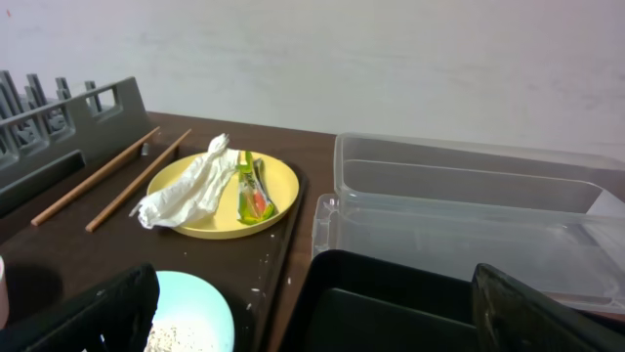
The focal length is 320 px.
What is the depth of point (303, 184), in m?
0.45
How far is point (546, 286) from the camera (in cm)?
30.3
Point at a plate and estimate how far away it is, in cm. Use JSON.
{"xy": [220, 226], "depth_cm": 35.9}
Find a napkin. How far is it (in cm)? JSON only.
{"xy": [179, 204], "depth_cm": 36.4}
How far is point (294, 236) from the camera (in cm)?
36.0
